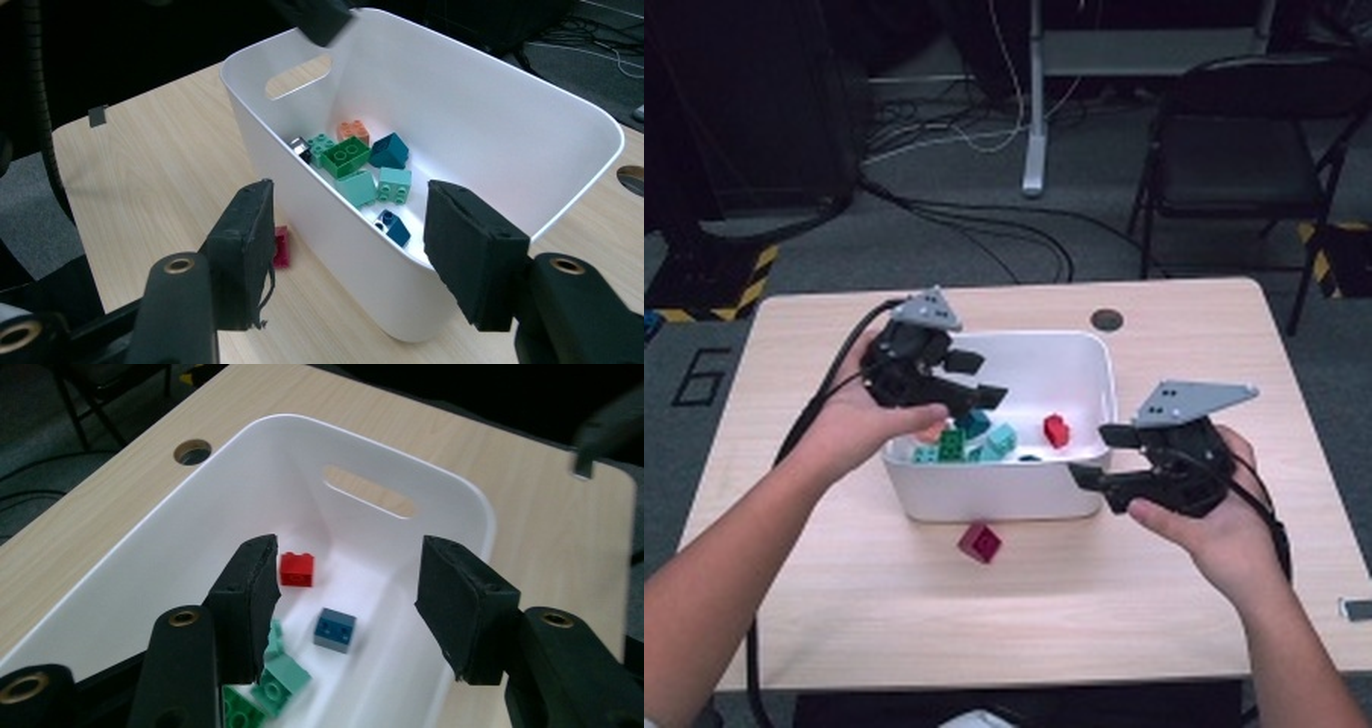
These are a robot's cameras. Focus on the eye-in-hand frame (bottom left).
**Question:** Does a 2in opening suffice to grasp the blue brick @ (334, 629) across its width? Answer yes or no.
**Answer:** yes

